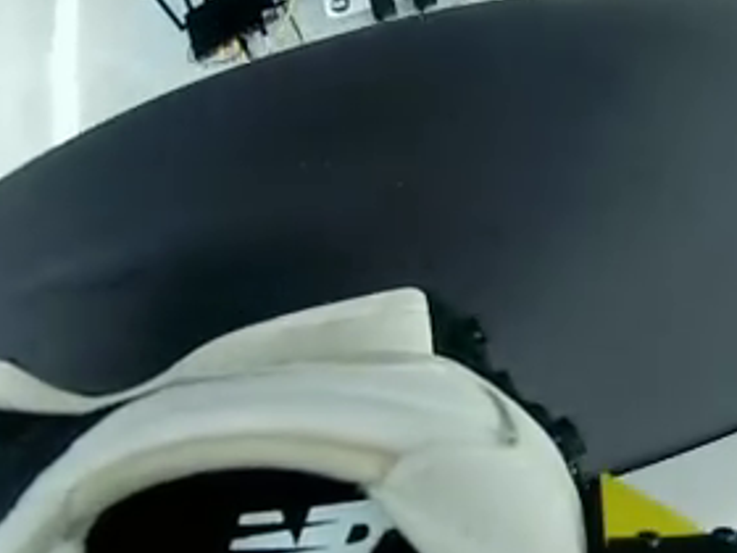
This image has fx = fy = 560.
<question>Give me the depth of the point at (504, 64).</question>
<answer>around 40.2 cm</answer>
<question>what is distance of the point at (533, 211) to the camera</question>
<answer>around 40.4 cm</answer>
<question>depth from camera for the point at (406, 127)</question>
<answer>around 41.7 cm</answer>
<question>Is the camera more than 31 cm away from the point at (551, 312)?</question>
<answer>yes</answer>
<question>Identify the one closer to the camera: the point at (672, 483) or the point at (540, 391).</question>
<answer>the point at (672, 483)</answer>
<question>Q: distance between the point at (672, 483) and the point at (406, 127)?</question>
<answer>around 33.9 cm</answer>
